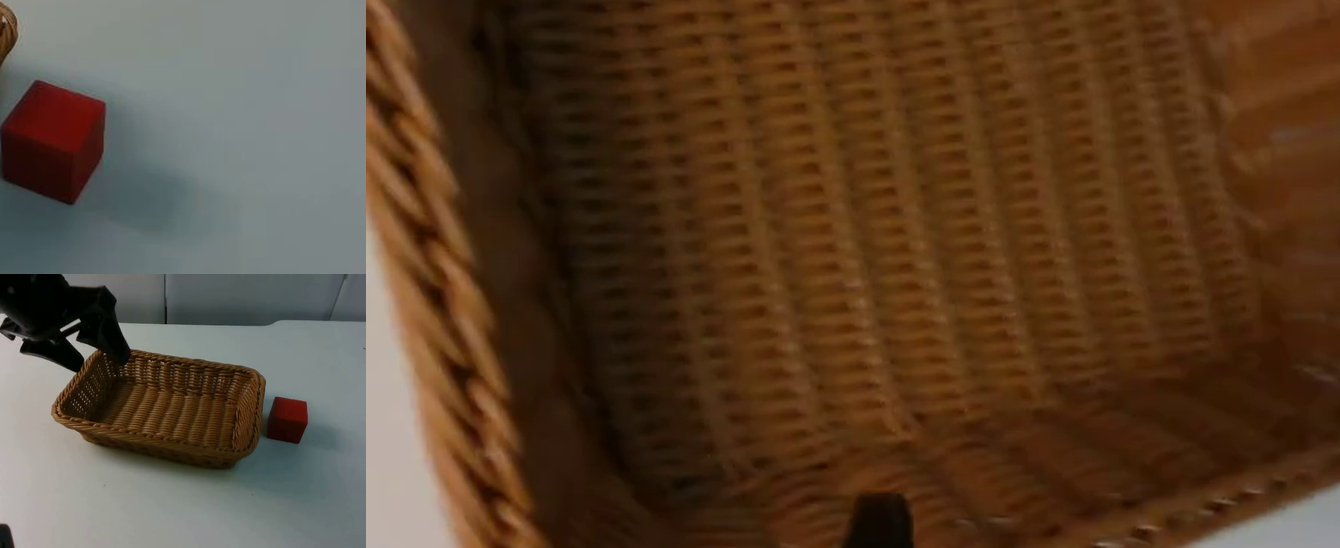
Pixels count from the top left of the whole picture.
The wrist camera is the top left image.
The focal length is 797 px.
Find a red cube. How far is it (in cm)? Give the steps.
Pixel: (53, 139)
Edge pixels: (34, 191), (68, 90)
Apparent span = sqrt((68 - 34)**2 + (191 - 90)**2) = 107 px
True span ~ 6.8 cm
Depth = focal length * true span / apparent span = 797 * 6.8 / 107 = 50.7 cm
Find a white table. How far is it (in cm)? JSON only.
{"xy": [248, 121], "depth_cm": 55.8}
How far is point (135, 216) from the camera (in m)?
0.500
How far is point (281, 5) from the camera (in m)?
0.647
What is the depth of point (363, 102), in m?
0.572
